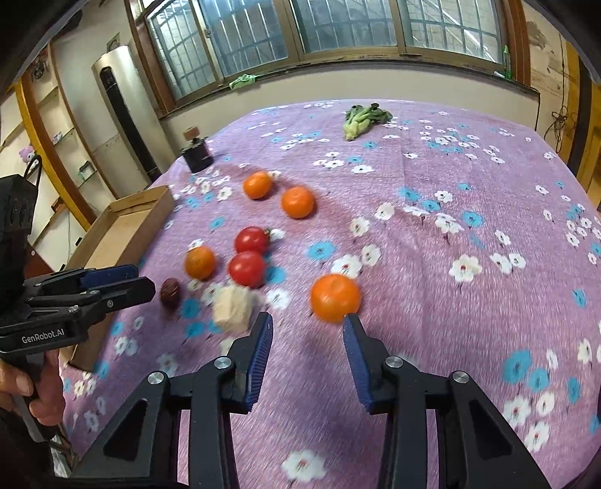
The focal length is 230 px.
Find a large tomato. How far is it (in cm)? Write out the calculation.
Position in the image: (247, 267)
Edge pixels: (228, 269), (265, 269)
Apparent size = 265 - 228 = 37 px
True size ~ 3.1 cm
Depth = focal length * true size / apparent size = 230 * 3.1 / 37 = 19.3 cm
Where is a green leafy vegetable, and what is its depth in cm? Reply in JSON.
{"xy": [360, 117], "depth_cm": 35.5}
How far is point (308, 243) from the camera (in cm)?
21.3
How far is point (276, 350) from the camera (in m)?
0.153
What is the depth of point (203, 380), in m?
0.066
